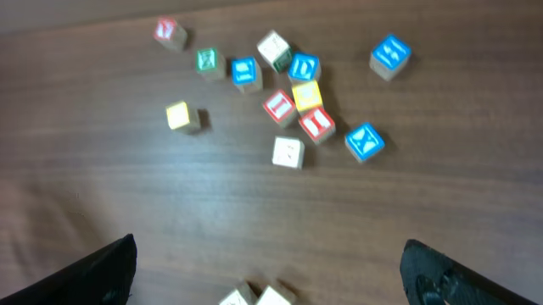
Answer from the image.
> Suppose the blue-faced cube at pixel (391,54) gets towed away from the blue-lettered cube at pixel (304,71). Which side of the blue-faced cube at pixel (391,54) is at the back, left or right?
left
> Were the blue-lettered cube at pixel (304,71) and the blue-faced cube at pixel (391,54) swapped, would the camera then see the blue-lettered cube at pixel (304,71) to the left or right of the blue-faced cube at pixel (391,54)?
right
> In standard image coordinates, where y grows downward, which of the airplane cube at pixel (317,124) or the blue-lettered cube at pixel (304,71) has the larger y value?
the airplane cube
